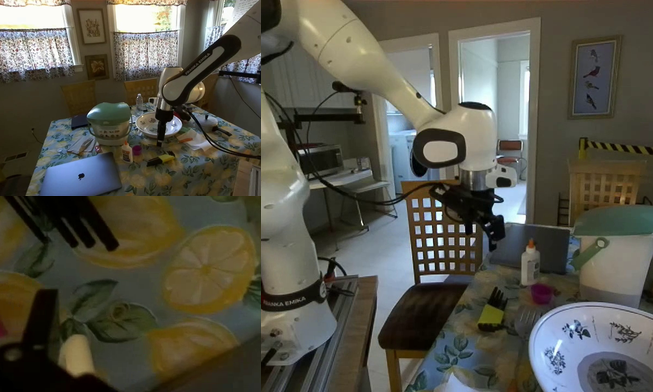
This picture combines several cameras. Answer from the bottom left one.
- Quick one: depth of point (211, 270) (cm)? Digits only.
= 37.1
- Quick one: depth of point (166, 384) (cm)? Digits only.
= 42.9
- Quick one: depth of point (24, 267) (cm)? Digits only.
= 33.8
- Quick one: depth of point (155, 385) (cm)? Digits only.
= 42.7
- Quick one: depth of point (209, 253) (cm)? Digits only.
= 36.2
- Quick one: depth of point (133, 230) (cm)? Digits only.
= 33.8
